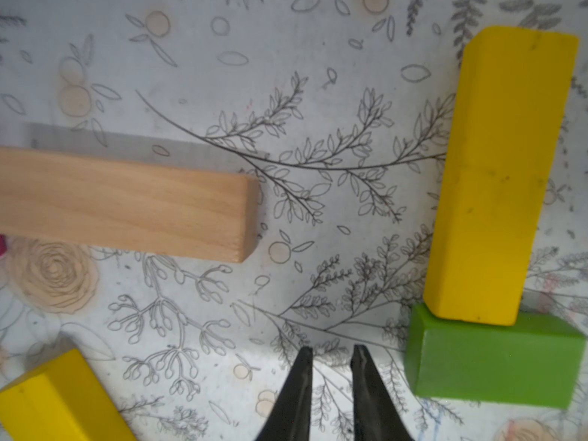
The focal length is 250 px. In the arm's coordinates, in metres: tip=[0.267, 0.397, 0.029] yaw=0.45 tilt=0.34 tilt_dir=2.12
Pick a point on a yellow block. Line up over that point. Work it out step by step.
Yellow block: pixel (501, 177)
Going straight down, the gripper lands at: (334, 338)
Error right in the image ≈ 0.055 m
Error up in the image ≈ 0.063 m
Image right, in the arm's axes = (cos(yaw), sin(yaw)) = (cos(0.45), sin(0.45)) = (0.900, 0.435)
Image up, in the arm's axes = (-sin(yaw), cos(yaw)) = (-0.435, 0.900)
Move = error right · image right + error up · image up = 0.055 · (0.900, 0.435) + 0.063 · (-0.435, 0.900) = (0.022, 0.081) m
New position = tip + move = (0.267, 0.397) + (0.022, 0.081) = (0.289, 0.478) m
Distance to move = √(0.022² + 0.081²) = 0.084 m
Already lined up (within 0.02 m)? 0.084 ≥ 0.02, so no
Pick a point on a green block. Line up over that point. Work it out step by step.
Green block: pixel (497, 361)
Going straight down, the gripper lands at: (334, 338)
Error right in the image ≈ 0.060 m
Error up in the image ≈ 0.001 m
Image right, in the arm's axes = (cos(yaw), sin(yaw)) = (cos(0.45), sin(0.45)) = (0.900, 0.435)
Image up, in the arm's axes = (-sin(yaw), cos(yaw)) = (-0.435, 0.900)
Move = error right · image right + error up · image up = 0.060 · (0.900, 0.435) + 0.001 · (-0.435, 0.900) = (0.054, 0.027) m
New position = tip + move = (0.267, 0.397) + (0.054, 0.027) = (0.321, 0.424) m
Distance to move = √(0.054² + 0.027²) = 0.060 m
Already lined up (within 0.02 m)? 0.060 ≥ 0.02, so no
